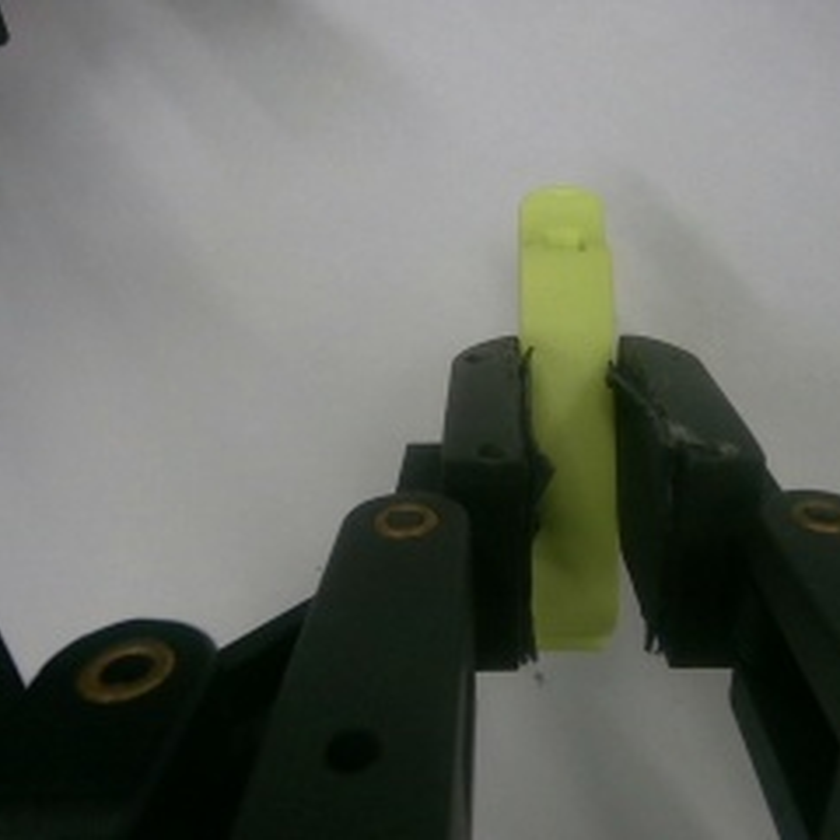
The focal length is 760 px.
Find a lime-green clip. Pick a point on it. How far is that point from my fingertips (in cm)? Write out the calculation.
Where the fingertips would meet: pixel (572, 478), depth: about 11.2 cm
Lime-green clip: pixel (568, 313), depth: about 9.6 cm
Ahead = object depth - fingertip depth = 9.6 - 11.2 = -1.6 cm
Right of the fingertips: about -0.2 cm
Down from the fingertips: about -2.2 cm
Straight-line distance = sqrt(ahead^2 + right^2 + down^2) = sqrt((-1.6)^2 + (-0.2)^2 + (-2.2)^2) = 2.7 cm
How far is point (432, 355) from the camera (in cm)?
14.5
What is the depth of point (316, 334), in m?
0.154
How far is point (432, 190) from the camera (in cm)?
15.3
